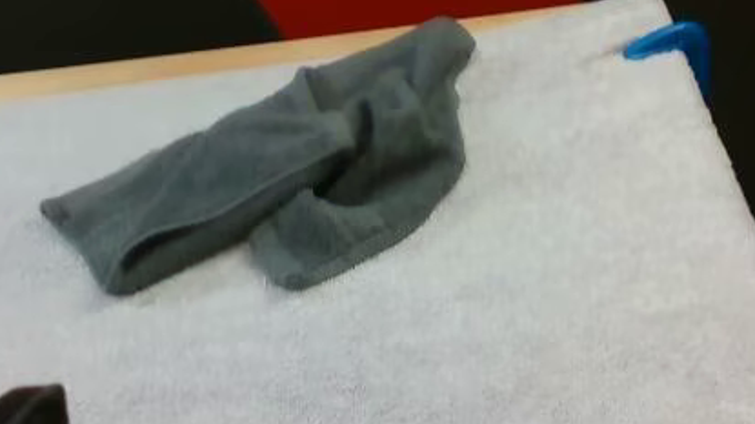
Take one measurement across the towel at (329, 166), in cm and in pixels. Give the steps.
Real size ≈ 25.0 cm
Endpoints: (100, 284), (456, 101)
Apparent size = √((456 − 100)² + (284 − 101)²) = 400 px
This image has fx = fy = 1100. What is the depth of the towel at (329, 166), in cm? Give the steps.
Depth = focal length × real size ÷ apparent size = 1100 × 25.0 ÷ 400 = 68.8 cm
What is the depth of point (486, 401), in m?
0.513
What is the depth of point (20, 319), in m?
0.609
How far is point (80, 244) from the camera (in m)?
0.650
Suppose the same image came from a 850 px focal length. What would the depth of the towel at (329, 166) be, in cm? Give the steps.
Depth = focal length × real size ÷ apparent size = 850 × 25.0 ÷ 400 = 53.1 cm
